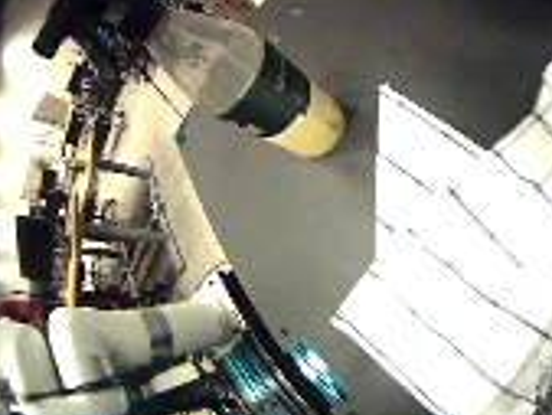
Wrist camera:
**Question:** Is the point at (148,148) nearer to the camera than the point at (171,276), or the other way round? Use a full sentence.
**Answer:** Checking the point at (171,276) against the point at (148,148), the one with less depth is the point at (171,276).

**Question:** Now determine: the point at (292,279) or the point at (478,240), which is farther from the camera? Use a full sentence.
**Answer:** In this photo, of the point at (292,279) and the point at (478,240), the more distant one is the point at (292,279).

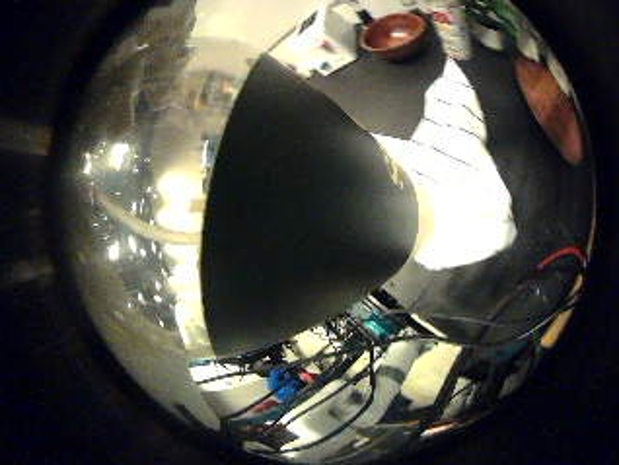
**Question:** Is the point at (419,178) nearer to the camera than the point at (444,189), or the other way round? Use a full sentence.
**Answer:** Checking the point at (444,189) against the point at (419,178), the one with less depth is the point at (444,189).

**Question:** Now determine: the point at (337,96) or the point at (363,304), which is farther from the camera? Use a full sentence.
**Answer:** In this photo, of the point at (337,96) and the point at (363,304), the more distant one is the point at (363,304).

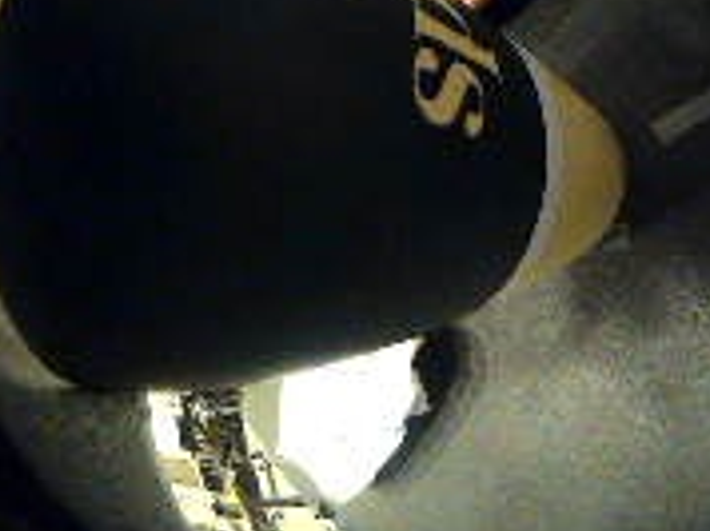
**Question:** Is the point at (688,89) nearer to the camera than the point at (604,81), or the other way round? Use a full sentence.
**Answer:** Checking the point at (604,81) against the point at (688,89), the one with less depth is the point at (688,89).

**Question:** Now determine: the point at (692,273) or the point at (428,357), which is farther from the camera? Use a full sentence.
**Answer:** In this photo, of the point at (692,273) and the point at (428,357), the more distant one is the point at (428,357).

